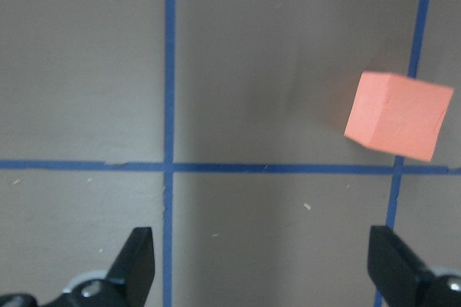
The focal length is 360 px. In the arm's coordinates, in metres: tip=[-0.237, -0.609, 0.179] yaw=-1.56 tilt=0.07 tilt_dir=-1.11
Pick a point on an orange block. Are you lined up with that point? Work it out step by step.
Orange block: at (399, 111)
Spot straight below the gripper: (236, 149)
Gap right in the image: about 0.135 m
Gap up in the image: about 0.041 m
Image right, in the arm's axes = (cos(yaw), sin(yaw)) = (cos(-1.56), sin(-1.56)) = (0.011, -1.000)
Image up, in the arm's axes = (-sin(yaw), cos(yaw)) = (1.000, 0.011)
Move = gap right * image right + gap up * image up = 0.135 * (0.011, -1.000) + 0.041 * (1.000, 0.011) = (0.042, -0.135) m
Goal = tip + move = (-0.237, -0.609) + (0.042, -0.135) = (-0.195, -0.744) m
Length of the move = sqrt(0.042^2 + (-0.135)^2) = 0.141 m
Lined up (within 0.02 m)? 0.141 >= 0.02, so no
